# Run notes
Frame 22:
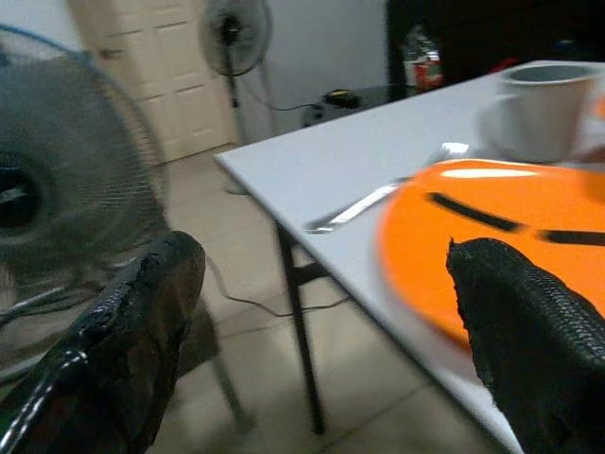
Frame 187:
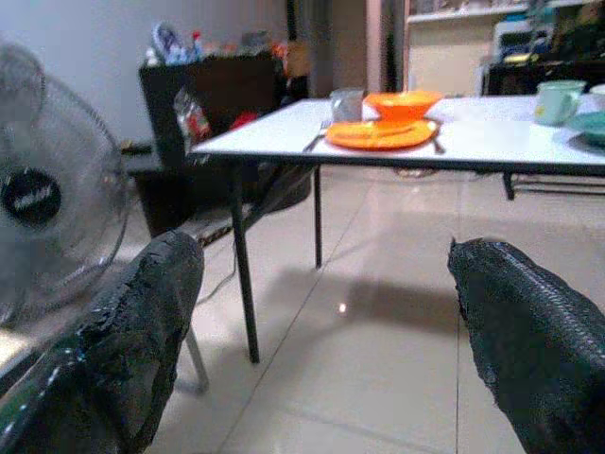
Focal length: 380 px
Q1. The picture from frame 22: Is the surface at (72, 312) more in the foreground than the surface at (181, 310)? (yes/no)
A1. No

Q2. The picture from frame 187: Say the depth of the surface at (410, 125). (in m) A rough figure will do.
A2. 0.80

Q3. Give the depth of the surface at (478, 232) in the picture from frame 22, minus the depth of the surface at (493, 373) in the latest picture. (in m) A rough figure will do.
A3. 0.20

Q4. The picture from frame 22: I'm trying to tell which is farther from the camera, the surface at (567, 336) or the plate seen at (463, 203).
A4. plate seen at (463, 203)

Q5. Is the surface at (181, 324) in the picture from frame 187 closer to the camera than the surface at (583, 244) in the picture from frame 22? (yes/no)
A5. Yes

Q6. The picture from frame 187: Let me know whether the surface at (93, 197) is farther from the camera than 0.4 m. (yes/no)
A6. Yes

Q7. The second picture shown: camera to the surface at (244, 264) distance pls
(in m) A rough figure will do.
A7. 0.97

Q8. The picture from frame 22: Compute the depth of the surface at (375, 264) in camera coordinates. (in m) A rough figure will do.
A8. 0.29

